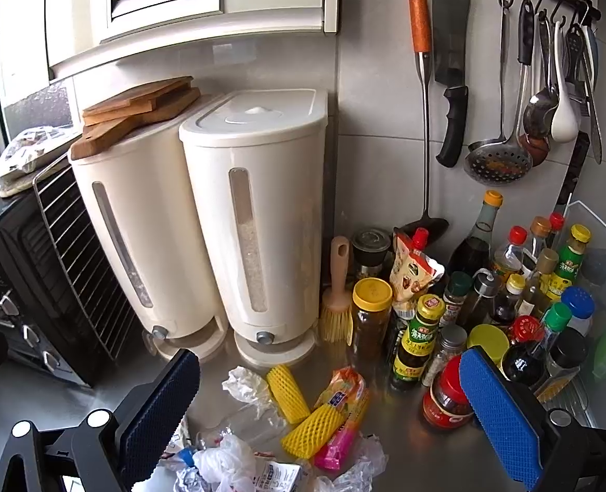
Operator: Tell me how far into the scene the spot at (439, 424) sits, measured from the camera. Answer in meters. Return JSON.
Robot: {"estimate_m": 0.383}
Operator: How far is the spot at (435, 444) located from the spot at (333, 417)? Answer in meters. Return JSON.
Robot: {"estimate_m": 0.165}
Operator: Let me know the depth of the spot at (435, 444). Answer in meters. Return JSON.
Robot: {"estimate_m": 0.383}
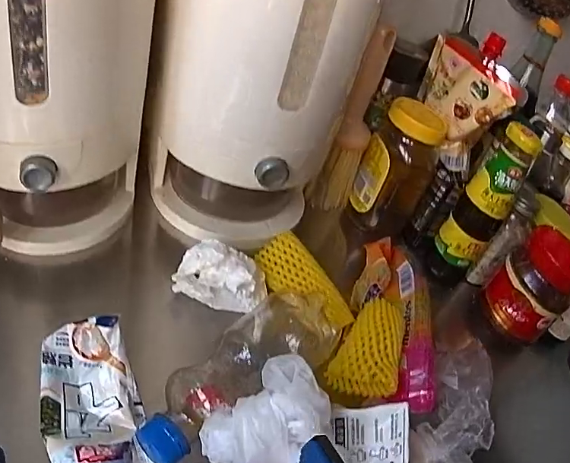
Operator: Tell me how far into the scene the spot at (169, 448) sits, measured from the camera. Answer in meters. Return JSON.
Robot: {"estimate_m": 0.232}
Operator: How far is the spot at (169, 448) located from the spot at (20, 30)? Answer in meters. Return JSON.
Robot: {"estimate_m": 0.257}
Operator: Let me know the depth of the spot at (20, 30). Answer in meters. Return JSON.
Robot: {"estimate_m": 0.224}
